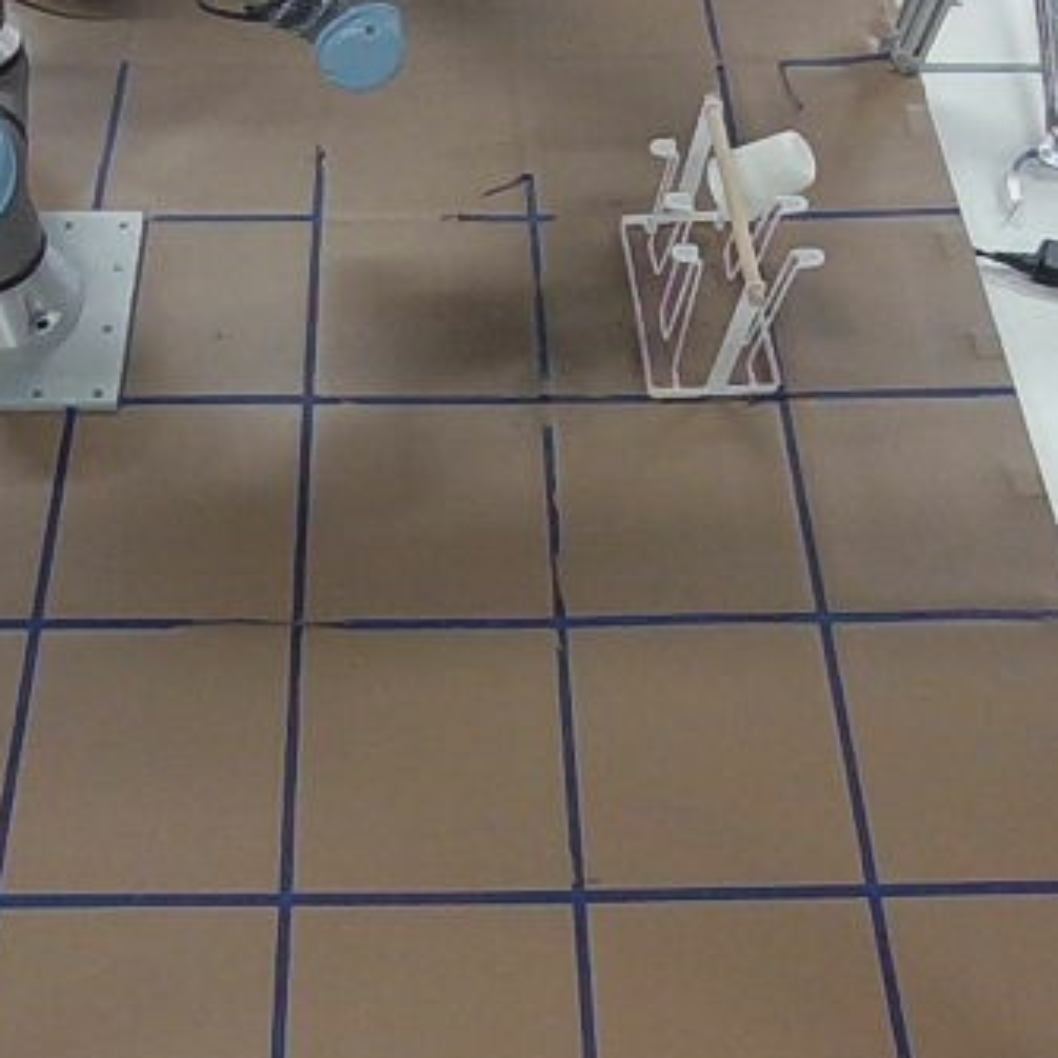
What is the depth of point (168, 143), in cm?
135.0
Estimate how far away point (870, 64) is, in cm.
140.2
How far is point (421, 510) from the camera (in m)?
1.12
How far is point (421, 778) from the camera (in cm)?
99.3
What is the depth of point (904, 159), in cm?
133.6
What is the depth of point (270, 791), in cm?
98.5
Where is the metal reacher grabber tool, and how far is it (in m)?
(1056, 150), 1.417 m
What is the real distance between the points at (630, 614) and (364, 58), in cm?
53.9
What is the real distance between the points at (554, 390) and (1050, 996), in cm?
66.1
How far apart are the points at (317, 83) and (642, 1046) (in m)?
1.07
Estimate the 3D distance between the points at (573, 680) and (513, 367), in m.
0.34
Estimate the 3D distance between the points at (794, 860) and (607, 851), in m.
0.15
